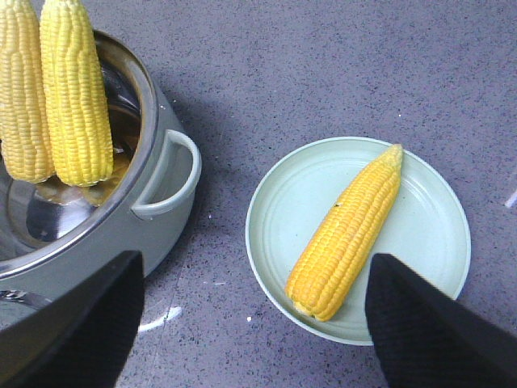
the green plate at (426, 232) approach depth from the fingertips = 22.6 cm
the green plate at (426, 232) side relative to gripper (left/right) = right
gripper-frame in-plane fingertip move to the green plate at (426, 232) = 15.4 cm to the right / 10.6 cm down
